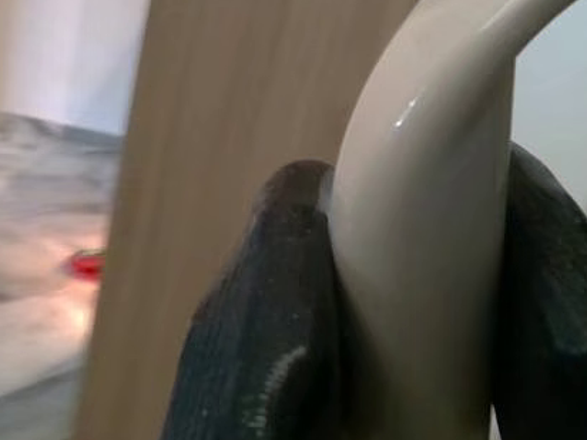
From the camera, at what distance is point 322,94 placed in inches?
31.91

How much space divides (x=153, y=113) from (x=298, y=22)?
0.24 meters

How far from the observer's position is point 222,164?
843 mm

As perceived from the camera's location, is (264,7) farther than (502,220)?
Yes

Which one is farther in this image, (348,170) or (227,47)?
(227,47)

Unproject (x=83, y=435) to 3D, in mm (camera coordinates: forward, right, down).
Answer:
(1037, -361, 367)

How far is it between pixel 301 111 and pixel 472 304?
771 mm

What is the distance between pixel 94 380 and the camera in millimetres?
988

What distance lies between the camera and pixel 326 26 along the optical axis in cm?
78.0

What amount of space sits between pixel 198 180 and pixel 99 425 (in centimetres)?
48.6

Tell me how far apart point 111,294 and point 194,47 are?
40.5cm

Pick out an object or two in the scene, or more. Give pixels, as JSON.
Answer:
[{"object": "curved cream dustpan handle", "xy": [425, 192]}]

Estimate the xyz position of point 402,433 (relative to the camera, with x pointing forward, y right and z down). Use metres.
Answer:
(0.072, 0.013, 0.026)

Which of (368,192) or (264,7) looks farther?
(264,7)

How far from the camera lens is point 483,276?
0.07 m

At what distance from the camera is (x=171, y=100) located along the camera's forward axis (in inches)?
31.93

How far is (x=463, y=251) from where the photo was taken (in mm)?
63

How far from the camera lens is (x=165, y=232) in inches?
34.68
